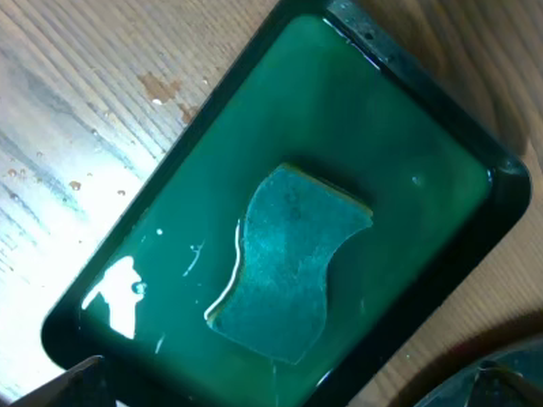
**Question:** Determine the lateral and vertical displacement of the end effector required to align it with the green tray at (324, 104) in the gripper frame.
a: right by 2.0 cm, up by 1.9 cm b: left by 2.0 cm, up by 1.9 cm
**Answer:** a

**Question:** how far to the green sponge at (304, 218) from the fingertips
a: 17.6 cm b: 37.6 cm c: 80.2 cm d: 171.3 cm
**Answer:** a

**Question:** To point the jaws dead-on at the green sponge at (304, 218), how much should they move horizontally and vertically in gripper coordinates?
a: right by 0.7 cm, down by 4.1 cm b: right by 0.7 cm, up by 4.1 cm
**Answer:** a

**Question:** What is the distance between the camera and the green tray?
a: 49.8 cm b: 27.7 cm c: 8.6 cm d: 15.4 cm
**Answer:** b

